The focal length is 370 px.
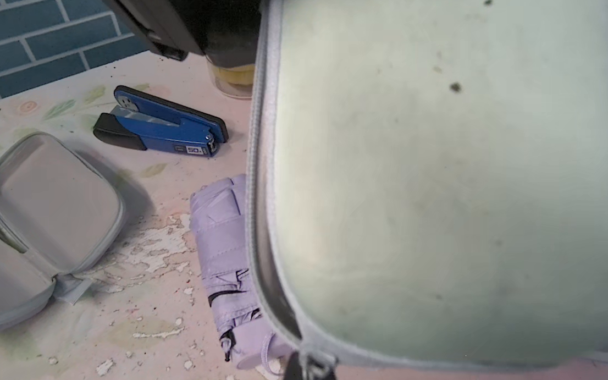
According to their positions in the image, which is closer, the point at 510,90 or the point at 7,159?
the point at 510,90

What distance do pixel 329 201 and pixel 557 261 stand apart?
0.176 ft

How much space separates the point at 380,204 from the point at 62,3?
24.19 inches

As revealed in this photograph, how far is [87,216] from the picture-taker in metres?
0.353

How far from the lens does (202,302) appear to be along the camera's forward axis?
333 millimetres

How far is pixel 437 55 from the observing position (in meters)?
0.092

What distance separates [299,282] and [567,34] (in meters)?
0.092

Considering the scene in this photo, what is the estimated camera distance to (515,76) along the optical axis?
0.093 metres

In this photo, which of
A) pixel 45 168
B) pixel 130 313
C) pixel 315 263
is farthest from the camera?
pixel 45 168

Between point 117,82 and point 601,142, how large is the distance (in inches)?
22.72

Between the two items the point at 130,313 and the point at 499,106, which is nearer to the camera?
the point at 499,106

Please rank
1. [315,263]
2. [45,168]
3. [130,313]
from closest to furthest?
1. [315,263]
2. [130,313]
3. [45,168]

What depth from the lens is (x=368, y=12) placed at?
0.299ft

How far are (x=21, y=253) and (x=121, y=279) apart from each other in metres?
0.099

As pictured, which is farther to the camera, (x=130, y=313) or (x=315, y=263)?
(x=130, y=313)

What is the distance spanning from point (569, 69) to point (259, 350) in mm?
256

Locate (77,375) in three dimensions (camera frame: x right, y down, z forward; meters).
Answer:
(-0.175, 0.132, 0.297)

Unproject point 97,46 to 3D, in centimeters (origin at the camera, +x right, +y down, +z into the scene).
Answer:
(-33.2, -21.6, 57.6)

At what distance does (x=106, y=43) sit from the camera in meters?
0.580

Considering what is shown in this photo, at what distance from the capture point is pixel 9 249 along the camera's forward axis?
34.8cm

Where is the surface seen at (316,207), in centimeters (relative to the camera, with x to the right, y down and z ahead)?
(0.3, 0.4, 8.6)

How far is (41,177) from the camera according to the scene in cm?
39.2

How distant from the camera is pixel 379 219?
3.37 inches
